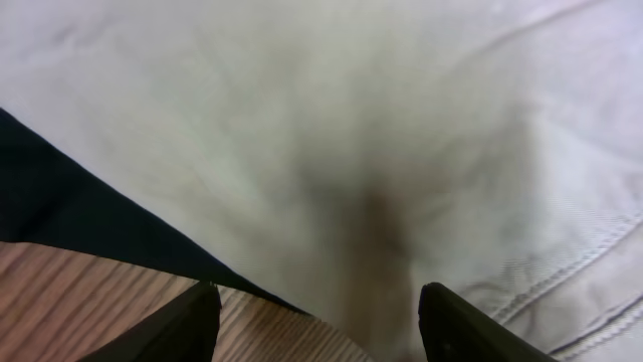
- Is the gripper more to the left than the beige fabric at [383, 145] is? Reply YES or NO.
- YES.
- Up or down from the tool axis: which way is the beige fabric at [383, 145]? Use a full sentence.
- For pointing at the beige fabric at [383, 145], the required vertical shift in the gripper's own frame is up.
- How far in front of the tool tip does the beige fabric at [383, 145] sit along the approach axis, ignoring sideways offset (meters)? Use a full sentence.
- To be level with the beige fabric at [383, 145], the gripper must still advance 0.061 m.
